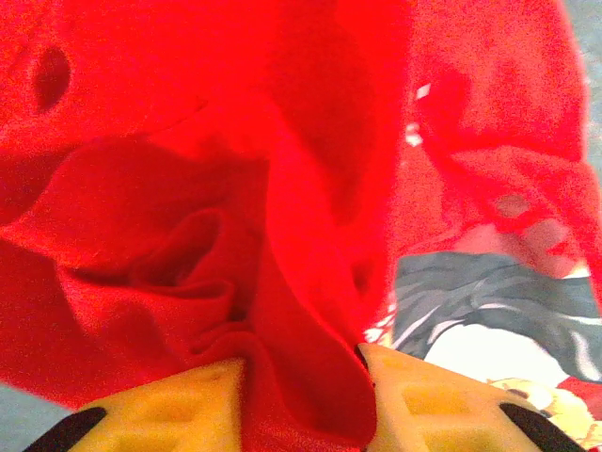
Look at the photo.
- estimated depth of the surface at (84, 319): 0.09 metres
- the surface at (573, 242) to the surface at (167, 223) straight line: 0.18 metres
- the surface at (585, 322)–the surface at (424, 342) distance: 0.09 metres
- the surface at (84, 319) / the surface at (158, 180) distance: 0.04 metres
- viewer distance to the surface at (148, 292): 0.09 metres
